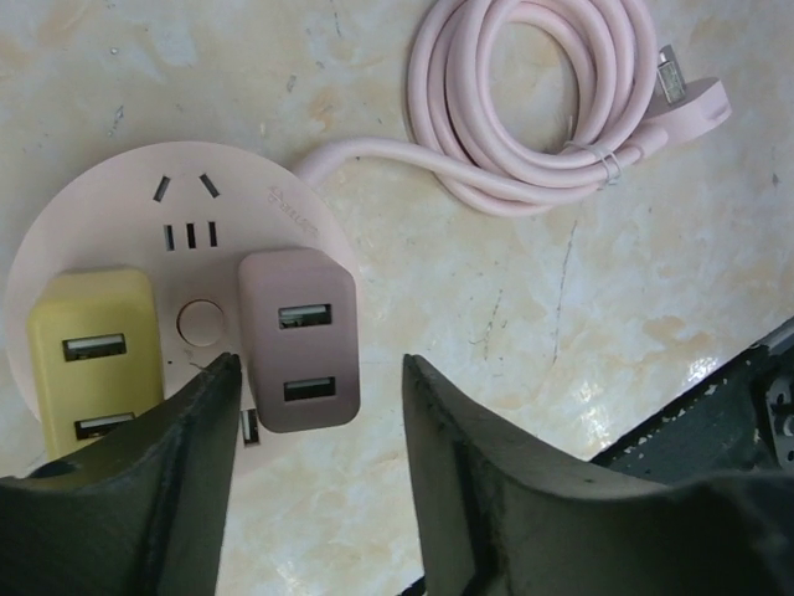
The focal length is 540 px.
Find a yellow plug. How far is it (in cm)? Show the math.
Position in the image: (91, 317)
Endpoints: (34, 370), (159, 351)
Span in the image = √((159 − 34)² + (370 − 351)²) = 126 px
True span ≈ 2.5 cm
Depth = focal length × true span / span in the image = 540 × 2.5 / 126 = 10.7 cm
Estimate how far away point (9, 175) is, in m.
0.166
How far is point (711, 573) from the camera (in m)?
0.037
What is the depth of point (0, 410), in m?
0.175
